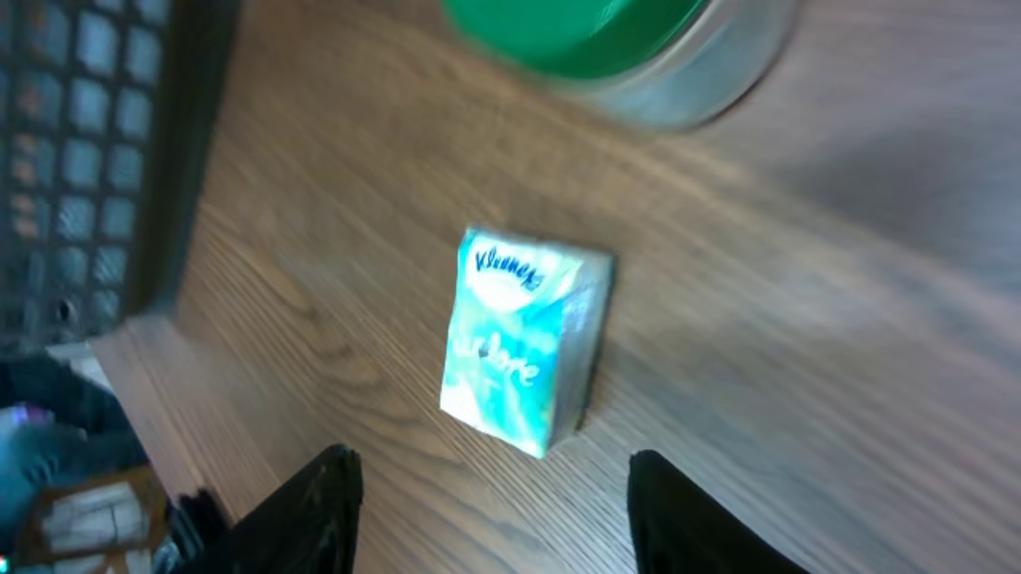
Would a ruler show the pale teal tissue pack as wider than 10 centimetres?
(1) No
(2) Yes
(1) No
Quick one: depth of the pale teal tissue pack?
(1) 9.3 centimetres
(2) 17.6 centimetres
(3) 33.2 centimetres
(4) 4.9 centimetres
(2) 17.6 centimetres
